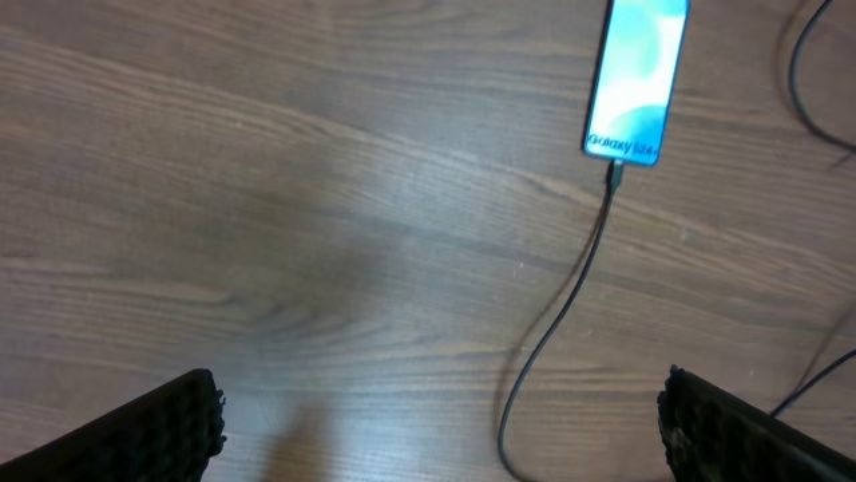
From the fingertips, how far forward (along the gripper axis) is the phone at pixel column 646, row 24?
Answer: 366 mm
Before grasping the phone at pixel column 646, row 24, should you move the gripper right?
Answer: yes
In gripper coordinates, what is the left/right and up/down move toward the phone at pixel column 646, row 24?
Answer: 197 mm right and 77 mm up
